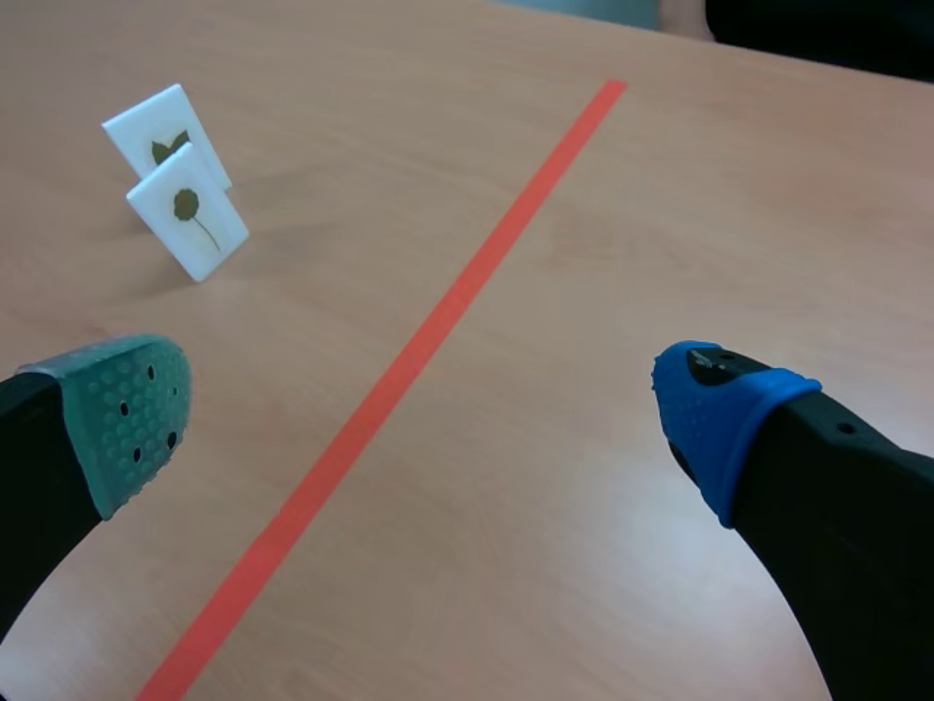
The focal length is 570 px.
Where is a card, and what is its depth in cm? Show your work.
Pixel: (180, 200)
Endpoints: (161, 239), (220, 189)
Span in pixels = sqrt((220 - 161)**2 + (239 - 189)**2) = 77 px
True span ~ 5.7 cm
Distance from the camera = focal length * true span / span in pixels = 570 * 5.7 / 77 = 42.2 cm
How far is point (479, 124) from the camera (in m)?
0.516
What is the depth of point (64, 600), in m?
0.305
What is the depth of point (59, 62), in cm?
64.9
